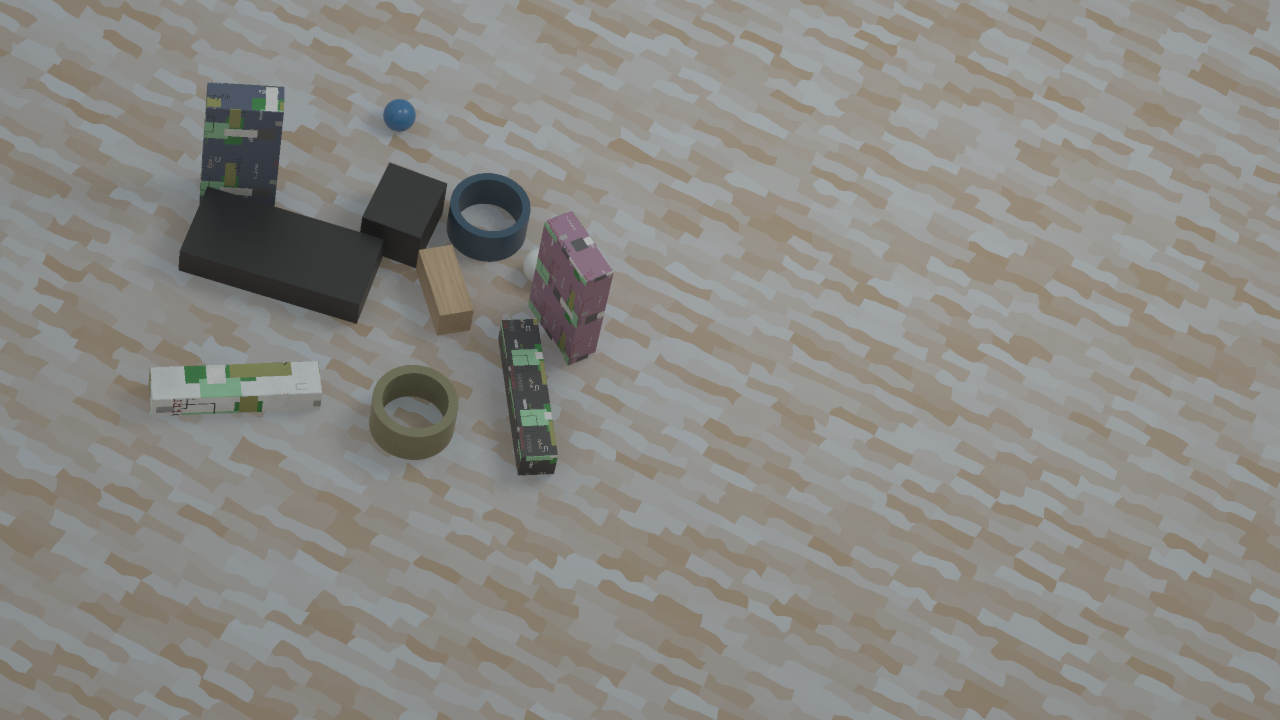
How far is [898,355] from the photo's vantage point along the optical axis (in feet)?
14.633

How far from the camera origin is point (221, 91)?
14.132 ft

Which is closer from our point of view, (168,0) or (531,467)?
(531,467)

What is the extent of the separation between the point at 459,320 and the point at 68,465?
487 mm

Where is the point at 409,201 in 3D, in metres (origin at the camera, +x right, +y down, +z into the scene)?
(-0.271, -0.186, 4.410)

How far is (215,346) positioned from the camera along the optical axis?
14.210 feet

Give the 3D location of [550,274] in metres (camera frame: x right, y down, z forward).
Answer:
(-0.103, -0.099, 4.331)

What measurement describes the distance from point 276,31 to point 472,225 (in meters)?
0.395

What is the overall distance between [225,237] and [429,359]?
277mm

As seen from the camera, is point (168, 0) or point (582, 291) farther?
point (168, 0)

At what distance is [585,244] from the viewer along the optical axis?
427.7 centimetres

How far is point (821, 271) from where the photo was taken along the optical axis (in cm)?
451.5

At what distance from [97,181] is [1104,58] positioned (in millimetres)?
1286

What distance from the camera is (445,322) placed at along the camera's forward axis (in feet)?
14.320

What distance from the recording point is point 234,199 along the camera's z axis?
173.37 inches

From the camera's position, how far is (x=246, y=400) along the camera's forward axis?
426.5 cm

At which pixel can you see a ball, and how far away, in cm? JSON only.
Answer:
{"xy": [399, 115], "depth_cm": 451.4}
